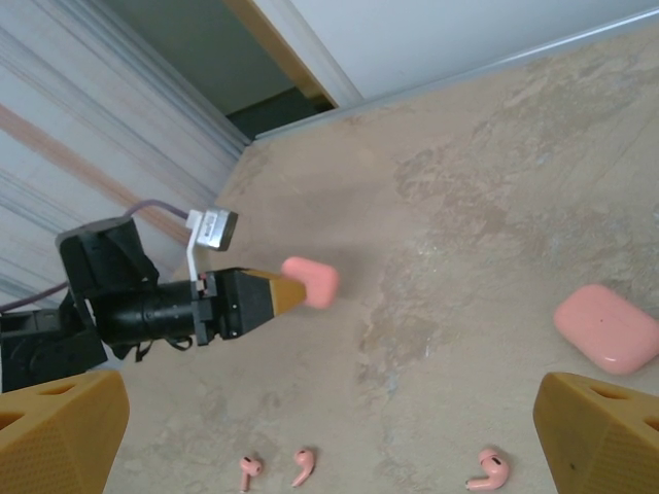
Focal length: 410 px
The separation between the fingertips and the pink charging case seen at 614,333 measures 247 mm.
Depth-wise, along the approach, the small pink earbud seen at 495,467 lies in front of the fingers by 104 mm.
Centering the tool tip on the small pink earbud seen at 495,467 calls for a sideways translation of 110 mm to the right.
